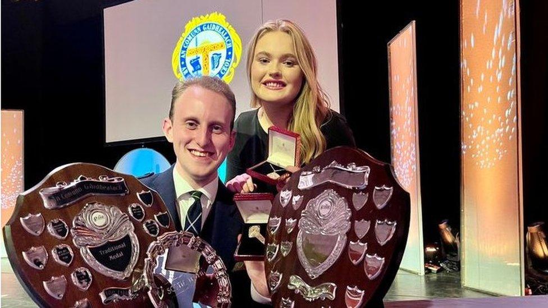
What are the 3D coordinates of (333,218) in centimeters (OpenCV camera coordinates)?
(11, 12, 102)

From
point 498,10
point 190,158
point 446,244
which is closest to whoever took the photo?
point 190,158

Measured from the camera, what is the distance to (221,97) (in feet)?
6.10

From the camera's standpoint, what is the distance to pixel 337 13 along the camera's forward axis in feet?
8.84

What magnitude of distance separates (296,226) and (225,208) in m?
0.88

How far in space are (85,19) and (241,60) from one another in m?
1.84

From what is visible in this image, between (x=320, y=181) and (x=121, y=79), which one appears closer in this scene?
(x=320, y=181)

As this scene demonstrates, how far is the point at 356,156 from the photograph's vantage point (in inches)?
40.7

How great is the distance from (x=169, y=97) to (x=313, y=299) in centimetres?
234

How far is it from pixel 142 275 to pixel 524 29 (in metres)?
2.84

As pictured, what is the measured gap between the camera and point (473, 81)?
344 cm

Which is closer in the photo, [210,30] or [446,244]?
[210,30]

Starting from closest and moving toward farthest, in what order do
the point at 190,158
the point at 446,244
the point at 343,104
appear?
the point at 190,158, the point at 343,104, the point at 446,244

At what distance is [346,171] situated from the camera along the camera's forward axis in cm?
104

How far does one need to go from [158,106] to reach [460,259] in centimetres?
224

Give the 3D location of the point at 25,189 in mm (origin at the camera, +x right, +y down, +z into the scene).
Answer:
(-2186, 311, 4770)

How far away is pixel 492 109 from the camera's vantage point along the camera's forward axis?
128 inches

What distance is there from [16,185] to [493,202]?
4.07 metres

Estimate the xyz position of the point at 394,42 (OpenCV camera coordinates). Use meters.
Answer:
(0.80, -0.74, 3.60)

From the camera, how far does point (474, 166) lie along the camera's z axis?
343cm

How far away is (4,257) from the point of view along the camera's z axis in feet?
14.0

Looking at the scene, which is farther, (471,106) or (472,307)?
(471,106)

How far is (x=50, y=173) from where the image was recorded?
1.09m
